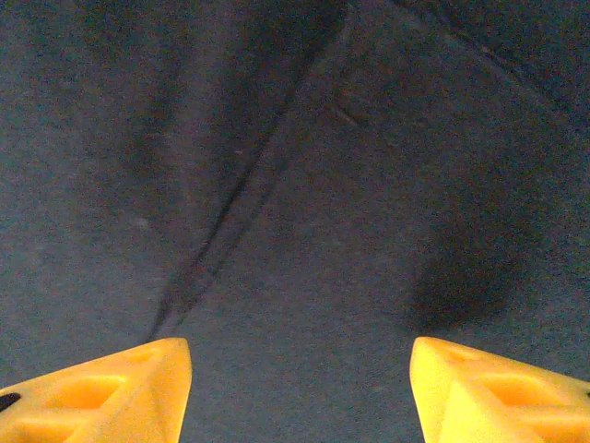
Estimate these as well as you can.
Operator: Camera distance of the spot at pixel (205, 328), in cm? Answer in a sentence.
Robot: The spot at pixel (205, 328) appears at a camera distance of 12.3 cm.
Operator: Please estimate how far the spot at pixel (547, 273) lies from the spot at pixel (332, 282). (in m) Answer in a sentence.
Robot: The straight-line distance between the spot at pixel (547, 273) and the spot at pixel (332, 282) is 0.053 m.
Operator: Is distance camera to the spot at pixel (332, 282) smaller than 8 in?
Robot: yes
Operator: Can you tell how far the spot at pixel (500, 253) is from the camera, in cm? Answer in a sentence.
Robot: The distance from the camera to the spot at pixel (500, 253) is 8.6 cm.
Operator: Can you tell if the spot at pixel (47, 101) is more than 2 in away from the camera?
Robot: yes
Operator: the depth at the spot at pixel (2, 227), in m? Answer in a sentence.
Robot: In camera coordinates, the spot at pixel (2, 227) has a depth of 0.119 m.
